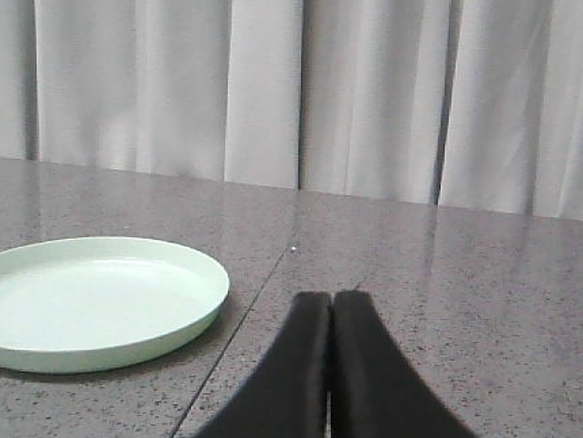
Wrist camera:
Input: What's the spatial distance between pixel (181, 52) and pixel (532, 286)? (Unit: mm)
Output: It comes to 479 mm.
Input: How far apart, point to point, are pixel (528, 147) and pixel (293, 148)? (Unit: mm)
Output: The distance is about 277 mm.
Input: Please report the distance between the lens and pixel (532, 286). (Unit: mm)
Output: Looks like 572 mm.
Input: Of pixel (301, 423) and pixel (293, 148), which one is farther from the camera?
Output: Pixel (293, 148) sits farther back.
Input: Give the range difference of pixel (528, 147) relative to pixel (500, 286). (Unit: mm)
Output: I'd say 195 mm.
